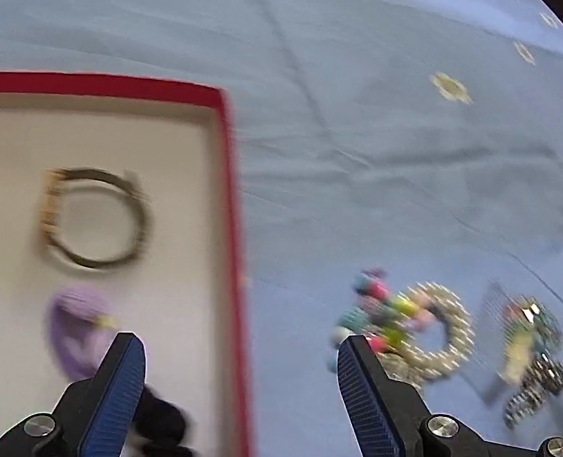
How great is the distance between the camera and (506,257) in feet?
1.007

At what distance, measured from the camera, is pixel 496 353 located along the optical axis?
0.254 meters

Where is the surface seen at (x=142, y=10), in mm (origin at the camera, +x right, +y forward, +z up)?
(-116, 321, 190)

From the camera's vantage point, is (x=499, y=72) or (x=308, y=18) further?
(x=499, y=72)

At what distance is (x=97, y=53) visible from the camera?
0.281m

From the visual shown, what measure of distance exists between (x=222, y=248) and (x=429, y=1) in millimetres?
526

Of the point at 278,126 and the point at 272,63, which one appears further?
the point at 272,63

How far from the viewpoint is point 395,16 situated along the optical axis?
0.460 meters

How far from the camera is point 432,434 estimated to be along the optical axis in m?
0.073

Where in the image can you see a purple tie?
(77, 333)

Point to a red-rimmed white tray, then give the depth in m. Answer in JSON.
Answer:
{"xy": [228, 222], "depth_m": 0.223}

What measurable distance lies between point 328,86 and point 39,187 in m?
0.236

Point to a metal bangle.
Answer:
(95,219)

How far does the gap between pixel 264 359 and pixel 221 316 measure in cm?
3.1

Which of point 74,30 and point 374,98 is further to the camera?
point 374,98

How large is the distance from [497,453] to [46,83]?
292mm

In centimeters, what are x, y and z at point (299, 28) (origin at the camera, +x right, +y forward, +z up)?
(2.0, 37.4, 19.0)

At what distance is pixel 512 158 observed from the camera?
0.387m

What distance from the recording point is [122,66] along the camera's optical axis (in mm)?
282

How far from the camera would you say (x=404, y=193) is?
304mm
